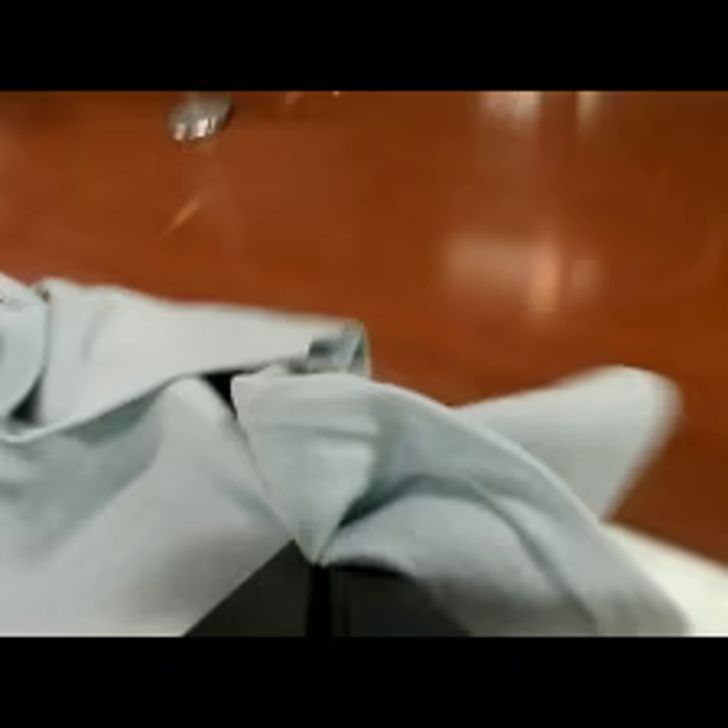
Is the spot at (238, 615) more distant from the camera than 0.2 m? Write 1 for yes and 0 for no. 0
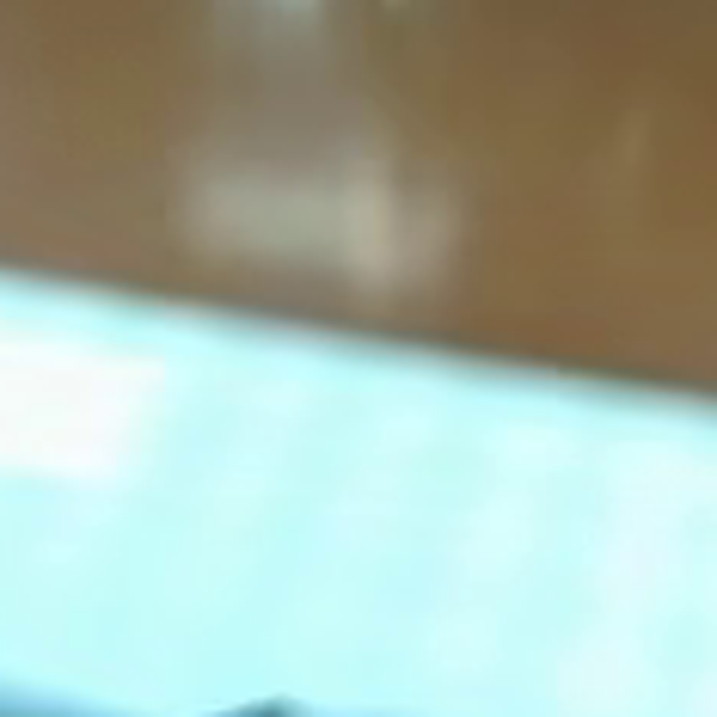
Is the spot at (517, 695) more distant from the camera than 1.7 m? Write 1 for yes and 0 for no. 0
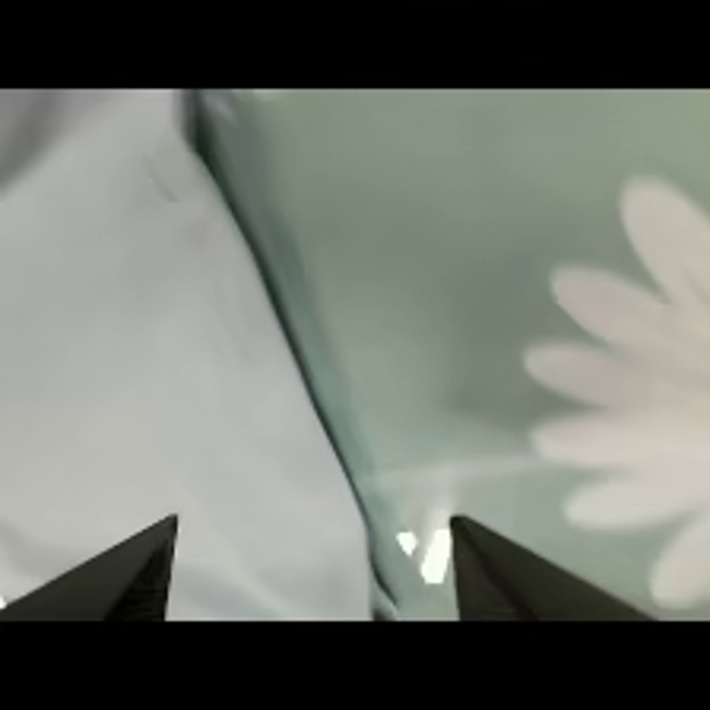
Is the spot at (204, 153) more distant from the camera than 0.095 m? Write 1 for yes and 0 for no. 1
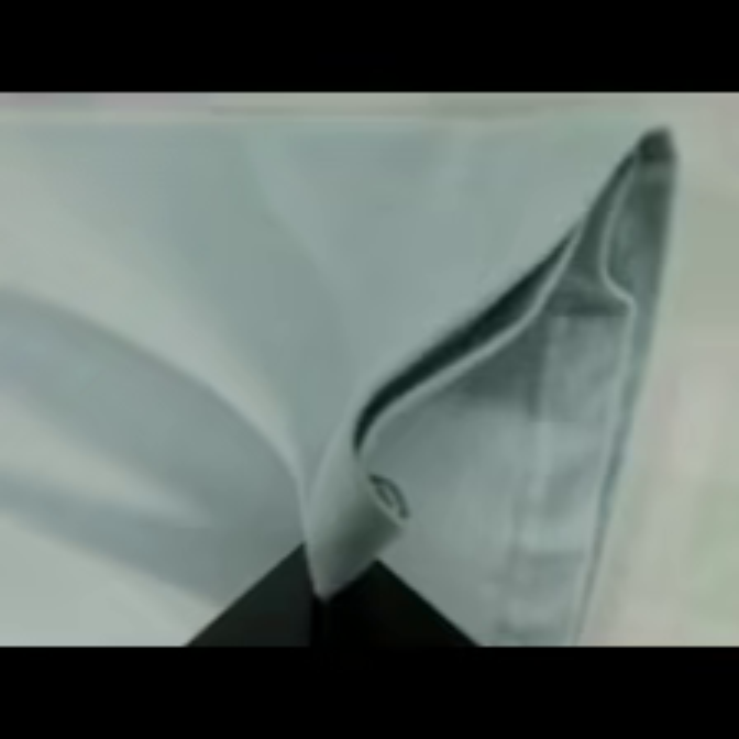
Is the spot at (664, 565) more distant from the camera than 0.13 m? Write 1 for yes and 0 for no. 1
